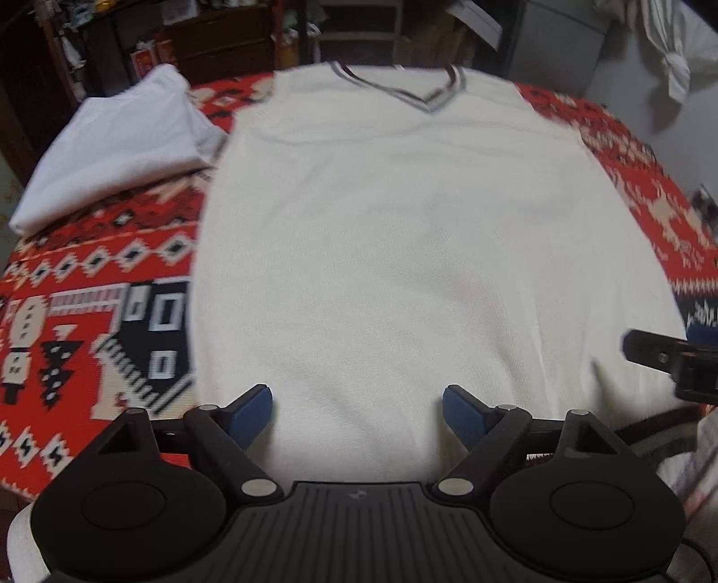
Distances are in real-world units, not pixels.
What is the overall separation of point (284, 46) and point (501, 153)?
1.42m

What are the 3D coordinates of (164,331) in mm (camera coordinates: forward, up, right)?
(193, -13, -128)

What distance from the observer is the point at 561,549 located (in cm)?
3.7

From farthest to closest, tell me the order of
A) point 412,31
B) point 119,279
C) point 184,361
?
1. point 412,31
2. point 119,279
3. point 184,361

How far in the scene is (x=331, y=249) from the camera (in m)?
0.22

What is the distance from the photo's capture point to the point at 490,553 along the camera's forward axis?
1.63 inches

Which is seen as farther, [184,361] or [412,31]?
[412,31]

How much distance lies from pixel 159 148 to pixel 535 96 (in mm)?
544

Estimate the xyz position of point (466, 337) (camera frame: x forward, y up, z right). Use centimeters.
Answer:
(19.0, -1.5, 6.4)

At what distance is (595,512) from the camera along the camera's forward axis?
1.70 inches

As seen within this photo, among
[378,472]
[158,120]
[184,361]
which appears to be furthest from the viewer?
[158,120]

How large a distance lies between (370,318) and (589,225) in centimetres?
23.3

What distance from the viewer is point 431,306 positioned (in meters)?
0.20

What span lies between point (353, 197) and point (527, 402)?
0.19 m

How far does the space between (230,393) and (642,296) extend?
0.33 m

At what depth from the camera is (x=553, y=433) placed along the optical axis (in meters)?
0.09

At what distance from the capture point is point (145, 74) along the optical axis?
3.816 feet

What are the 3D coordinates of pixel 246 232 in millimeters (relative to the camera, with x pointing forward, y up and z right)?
(221, 57, -80)

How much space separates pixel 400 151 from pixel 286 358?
211mm

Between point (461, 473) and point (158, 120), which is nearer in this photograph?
point (461, 473)

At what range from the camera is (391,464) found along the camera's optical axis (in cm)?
15.4

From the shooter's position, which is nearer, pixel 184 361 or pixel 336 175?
pixel 184 361

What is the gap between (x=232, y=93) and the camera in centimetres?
35.5
